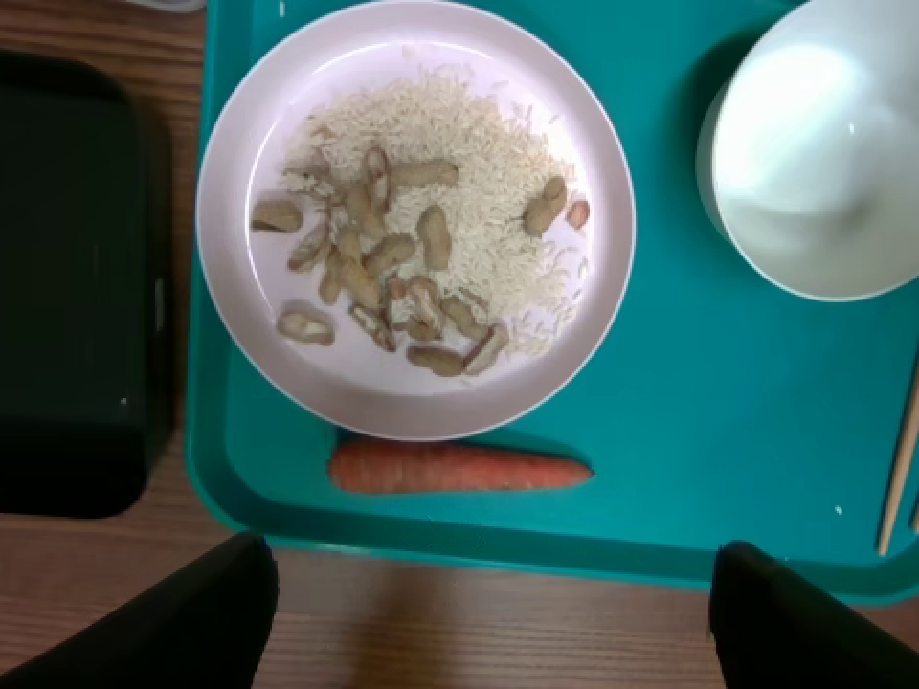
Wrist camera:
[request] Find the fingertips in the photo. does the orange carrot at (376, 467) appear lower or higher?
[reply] higher
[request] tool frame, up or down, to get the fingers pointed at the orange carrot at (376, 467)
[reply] down
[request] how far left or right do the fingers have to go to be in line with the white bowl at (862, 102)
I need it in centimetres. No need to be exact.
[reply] right by 16 centimeters
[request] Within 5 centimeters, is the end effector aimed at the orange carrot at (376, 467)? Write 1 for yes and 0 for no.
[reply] 0
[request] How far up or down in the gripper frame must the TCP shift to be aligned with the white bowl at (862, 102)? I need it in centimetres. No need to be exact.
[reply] up by 5 centimeters
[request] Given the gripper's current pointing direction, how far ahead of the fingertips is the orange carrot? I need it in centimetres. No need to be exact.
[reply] 16 centimeters
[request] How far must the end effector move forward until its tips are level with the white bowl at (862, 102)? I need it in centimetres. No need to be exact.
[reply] 23 centimeters
